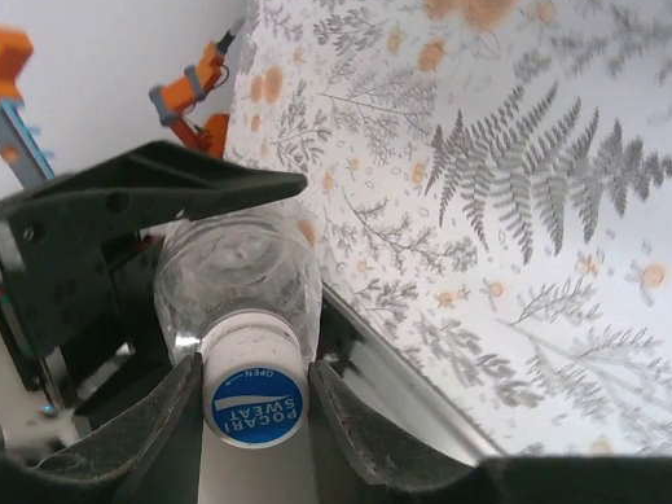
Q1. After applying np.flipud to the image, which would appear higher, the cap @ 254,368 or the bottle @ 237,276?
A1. the cap

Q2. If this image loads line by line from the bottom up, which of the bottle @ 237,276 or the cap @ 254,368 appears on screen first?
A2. the cap

